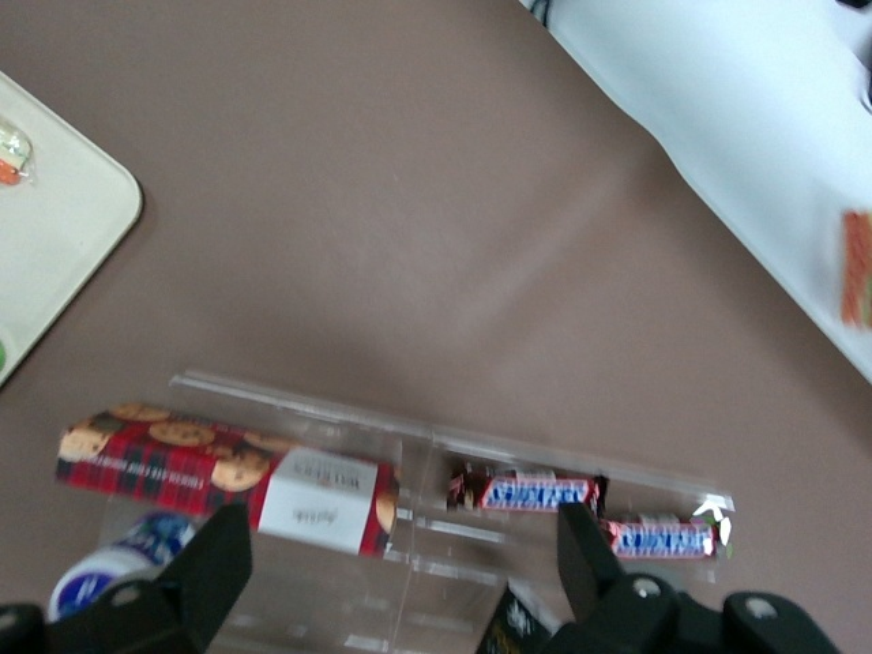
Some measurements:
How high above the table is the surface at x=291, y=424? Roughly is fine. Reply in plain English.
Its height is 0 cm.
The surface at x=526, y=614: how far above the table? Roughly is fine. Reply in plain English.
Its height is 13 cm.
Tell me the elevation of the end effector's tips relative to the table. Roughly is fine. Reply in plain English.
The drop is 33 cm.
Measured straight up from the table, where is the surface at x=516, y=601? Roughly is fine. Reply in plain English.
Its height is 11 cm.
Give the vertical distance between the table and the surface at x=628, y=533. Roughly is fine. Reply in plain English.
It's 5 cm up.
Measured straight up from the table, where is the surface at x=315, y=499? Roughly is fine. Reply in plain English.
It's 11 cm up.
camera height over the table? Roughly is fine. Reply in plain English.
The camera is at 49 cm.
